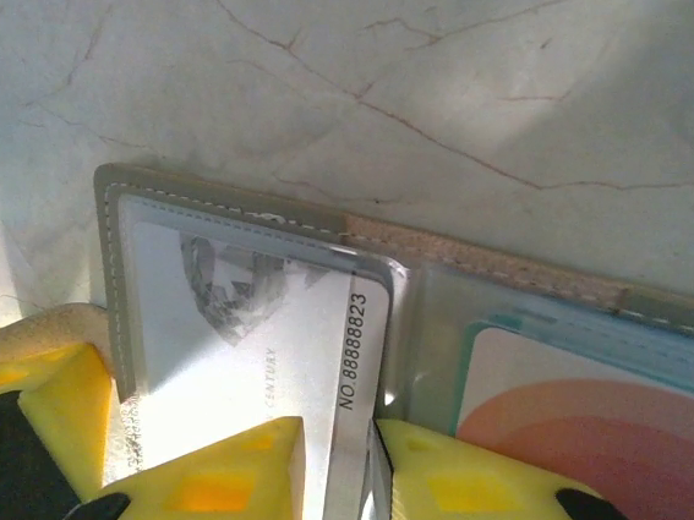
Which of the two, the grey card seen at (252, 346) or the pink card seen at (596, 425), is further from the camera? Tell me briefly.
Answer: The grey card is further away.
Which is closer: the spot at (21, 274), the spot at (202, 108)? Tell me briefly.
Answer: The nearer one is the spot at (202, 108).
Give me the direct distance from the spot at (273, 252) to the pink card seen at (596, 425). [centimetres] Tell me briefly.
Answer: Around 6.0 centimeters.
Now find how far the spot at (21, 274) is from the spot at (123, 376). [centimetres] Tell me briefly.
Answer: That's roughly 5.2 centimeters.
